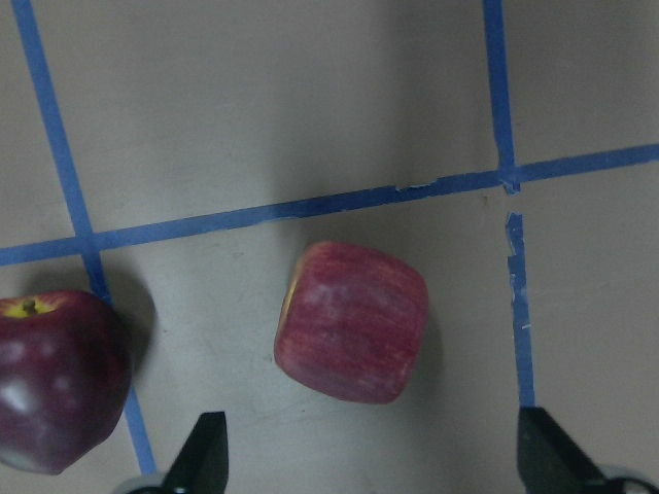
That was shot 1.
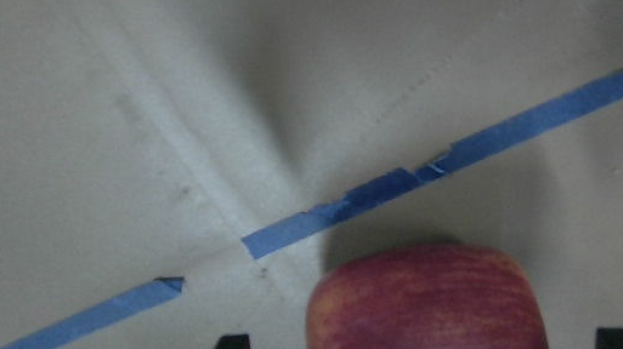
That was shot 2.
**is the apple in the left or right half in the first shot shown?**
left

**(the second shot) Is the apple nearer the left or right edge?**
right

